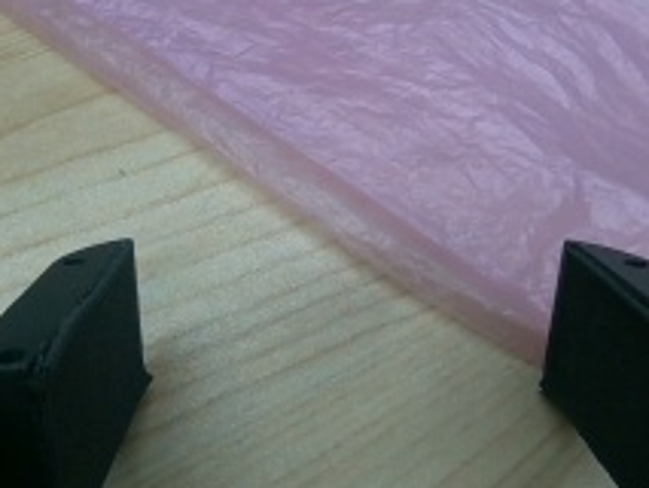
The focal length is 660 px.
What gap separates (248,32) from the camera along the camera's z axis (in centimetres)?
14.6

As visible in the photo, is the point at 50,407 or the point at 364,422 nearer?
the point at 50,407

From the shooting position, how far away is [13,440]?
6.3 centimetres

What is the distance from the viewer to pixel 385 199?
12.5 centimetres

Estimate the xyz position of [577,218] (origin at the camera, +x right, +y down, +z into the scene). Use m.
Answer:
(0.047, -0.005, 0.125)

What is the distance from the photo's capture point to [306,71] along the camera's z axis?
0.141 metres

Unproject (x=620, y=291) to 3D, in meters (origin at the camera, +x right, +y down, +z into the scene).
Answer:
(0.036, 0.006, 0.082)

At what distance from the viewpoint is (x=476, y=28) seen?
14.9 cm

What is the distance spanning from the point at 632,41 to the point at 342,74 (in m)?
0.065

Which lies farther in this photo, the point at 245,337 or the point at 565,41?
the point at 565,41

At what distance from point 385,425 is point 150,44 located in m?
0.094

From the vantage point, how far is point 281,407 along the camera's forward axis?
4.09 inches

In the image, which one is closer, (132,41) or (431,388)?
(431,388)

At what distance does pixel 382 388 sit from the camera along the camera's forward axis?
0.349ft

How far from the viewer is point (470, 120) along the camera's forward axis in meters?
0.136

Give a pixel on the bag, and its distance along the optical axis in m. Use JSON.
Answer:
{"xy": [501, 83], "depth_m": 0.141}

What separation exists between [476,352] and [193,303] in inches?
1.91

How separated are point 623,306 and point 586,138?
0.207 ft
